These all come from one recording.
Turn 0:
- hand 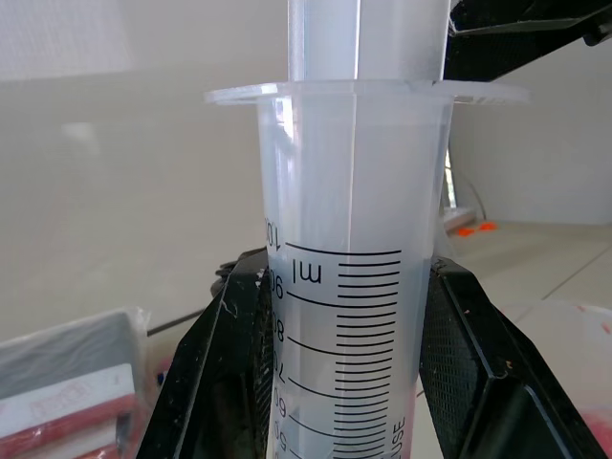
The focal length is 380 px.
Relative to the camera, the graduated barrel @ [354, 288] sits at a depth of 2.9 inches.
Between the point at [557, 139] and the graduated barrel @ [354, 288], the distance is 34.7 inches.
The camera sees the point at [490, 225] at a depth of 29.8 inches.
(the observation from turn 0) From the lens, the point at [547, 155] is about 30.8 inches away.
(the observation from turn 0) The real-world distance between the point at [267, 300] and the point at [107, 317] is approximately 18.7 inches.
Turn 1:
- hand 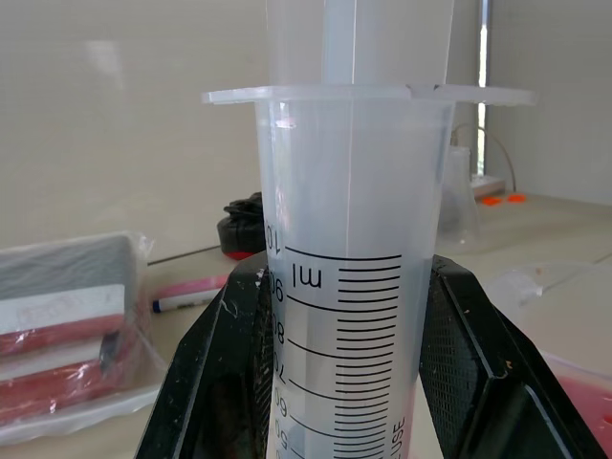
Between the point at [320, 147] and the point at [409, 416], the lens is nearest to the point at [320, 147].
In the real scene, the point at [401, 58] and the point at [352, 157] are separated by 0.7 inches, point to point.
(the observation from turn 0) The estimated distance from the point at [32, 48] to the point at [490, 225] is 32.8 inches.
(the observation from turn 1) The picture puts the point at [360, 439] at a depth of 3.3 inches.
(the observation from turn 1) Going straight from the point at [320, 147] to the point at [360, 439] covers 2.5 inches.
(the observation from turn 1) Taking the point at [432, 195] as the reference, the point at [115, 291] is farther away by 10.2 inches.
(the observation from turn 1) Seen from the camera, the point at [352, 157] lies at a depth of 2.6 inches.
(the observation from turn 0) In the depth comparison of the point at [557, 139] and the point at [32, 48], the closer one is the point at [32, 48].
